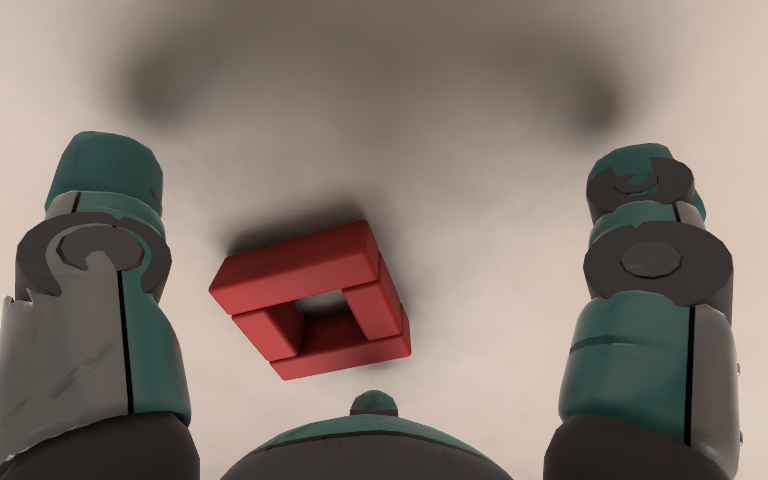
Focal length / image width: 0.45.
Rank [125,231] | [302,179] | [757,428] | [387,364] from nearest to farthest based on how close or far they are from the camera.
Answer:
[125,231]
[302,179]
[387,364]
[757,428]

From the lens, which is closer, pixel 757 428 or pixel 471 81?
pixel 471 81

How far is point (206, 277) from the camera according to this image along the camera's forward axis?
150 mm

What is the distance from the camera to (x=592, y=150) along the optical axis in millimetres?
118

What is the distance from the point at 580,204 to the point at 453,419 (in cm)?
15.4

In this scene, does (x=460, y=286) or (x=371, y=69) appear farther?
(x=460, y=286)

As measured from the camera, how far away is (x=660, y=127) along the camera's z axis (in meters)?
0.11

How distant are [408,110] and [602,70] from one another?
0.06 m

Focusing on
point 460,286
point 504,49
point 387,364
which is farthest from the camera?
point 387,364

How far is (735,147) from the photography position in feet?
0.39

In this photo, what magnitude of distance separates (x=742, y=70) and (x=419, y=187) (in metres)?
0.10

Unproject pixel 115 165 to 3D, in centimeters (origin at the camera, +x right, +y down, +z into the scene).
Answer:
(-6.3, -1.7, 8.4)

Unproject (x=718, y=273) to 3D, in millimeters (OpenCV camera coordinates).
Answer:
(56, 6, 61)

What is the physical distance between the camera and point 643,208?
3.07 inches

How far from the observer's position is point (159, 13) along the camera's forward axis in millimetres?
95

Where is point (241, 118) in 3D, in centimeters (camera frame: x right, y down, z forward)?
(-4.4, -3.7, 11.1)

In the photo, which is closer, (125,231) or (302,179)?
(125,231)

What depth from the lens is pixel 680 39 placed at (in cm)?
9.9

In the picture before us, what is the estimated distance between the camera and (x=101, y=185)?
0.260 ft

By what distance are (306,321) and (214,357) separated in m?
0.06

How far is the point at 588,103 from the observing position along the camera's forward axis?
0.358 ft

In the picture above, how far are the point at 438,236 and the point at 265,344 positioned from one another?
81mm

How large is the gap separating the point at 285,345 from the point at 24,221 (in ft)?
0.35
